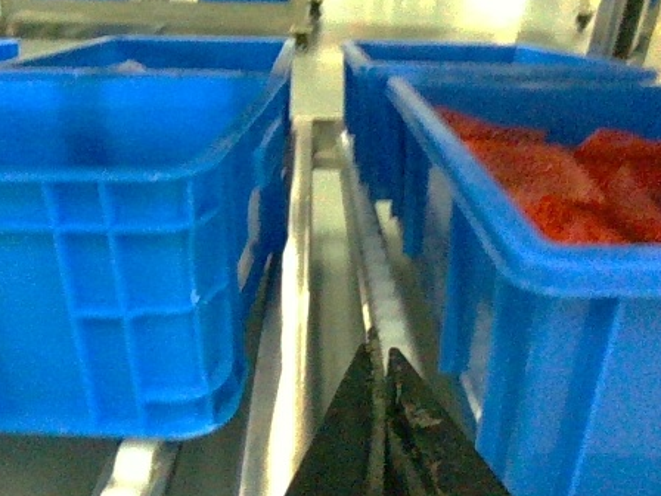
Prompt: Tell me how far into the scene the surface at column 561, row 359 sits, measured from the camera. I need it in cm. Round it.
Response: 26 cm

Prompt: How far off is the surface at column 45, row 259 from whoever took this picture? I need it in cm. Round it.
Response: 30 cm

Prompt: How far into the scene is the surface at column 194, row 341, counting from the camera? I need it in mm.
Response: 325 mm

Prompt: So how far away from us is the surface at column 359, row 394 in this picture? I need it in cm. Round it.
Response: 8 cm

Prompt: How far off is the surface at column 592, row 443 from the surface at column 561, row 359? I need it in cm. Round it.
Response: 5 cm

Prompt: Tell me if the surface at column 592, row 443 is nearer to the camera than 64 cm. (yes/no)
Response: Yes

